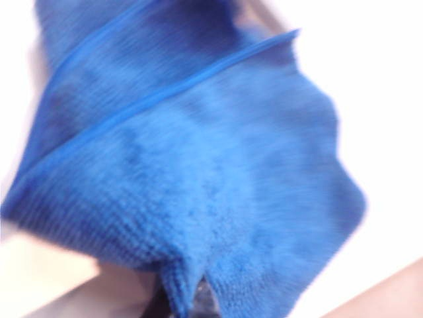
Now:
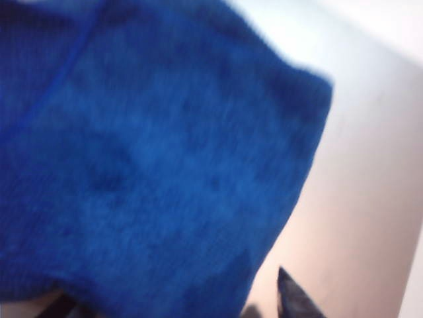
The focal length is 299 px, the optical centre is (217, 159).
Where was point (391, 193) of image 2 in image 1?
out of view
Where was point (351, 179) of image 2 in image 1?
out of view
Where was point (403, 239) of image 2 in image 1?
out of view
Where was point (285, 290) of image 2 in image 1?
on the gripper
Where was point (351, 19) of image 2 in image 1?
out of view
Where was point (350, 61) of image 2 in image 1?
out of view
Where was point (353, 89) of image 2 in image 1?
out of view
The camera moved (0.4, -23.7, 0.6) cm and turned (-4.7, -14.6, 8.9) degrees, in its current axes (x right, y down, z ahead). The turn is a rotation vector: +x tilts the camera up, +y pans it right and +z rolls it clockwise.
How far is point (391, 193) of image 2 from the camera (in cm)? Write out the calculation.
Same point in image 1: out of view, so can't triangulate
Estimated depth ≈ 17.7 cm
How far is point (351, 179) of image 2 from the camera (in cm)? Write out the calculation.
Same point in image 1: out of view, so can't triangulate
Estimated depth ≈ 17.3 cm
